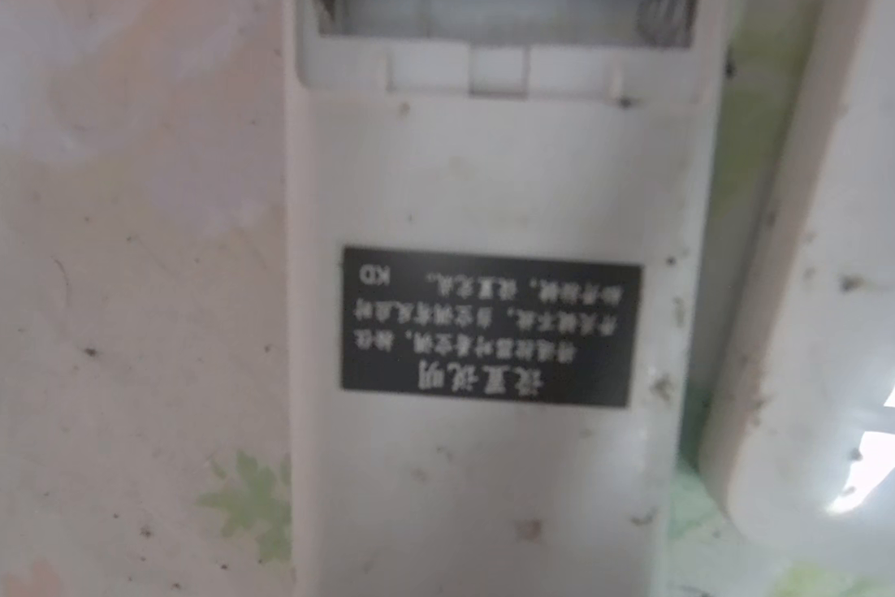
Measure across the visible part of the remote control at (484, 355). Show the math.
Actual size ~ 5.2 cm
Endpoints: (290, 352), (688, 360)
Size in the image = sqrt((688 - 290)**2 + (360 - 352)**2) = 398 px
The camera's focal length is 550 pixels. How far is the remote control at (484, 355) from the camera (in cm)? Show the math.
Depth = focal length * actual size / size in the image = 550 * 5.2 / 398 = 7.2 cm
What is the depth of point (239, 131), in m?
0.090
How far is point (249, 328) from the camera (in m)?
0.098
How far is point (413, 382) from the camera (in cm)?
7.1
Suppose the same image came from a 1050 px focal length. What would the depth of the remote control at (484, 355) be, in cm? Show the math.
Depth = focal length * actual size / size in the image = 1050 * 5.2 / 398 = 13.7 cm
